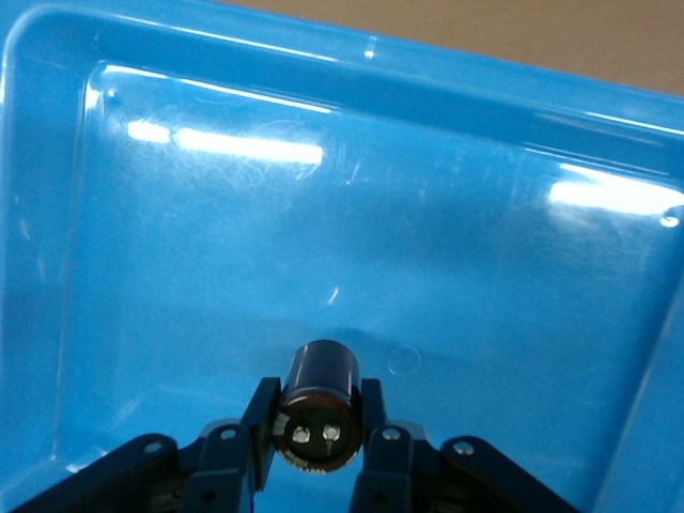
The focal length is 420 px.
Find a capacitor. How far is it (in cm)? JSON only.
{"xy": [316, 424], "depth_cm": 13.4}
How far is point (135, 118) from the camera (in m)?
0.189
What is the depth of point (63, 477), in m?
0.221
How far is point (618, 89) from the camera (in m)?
0.148
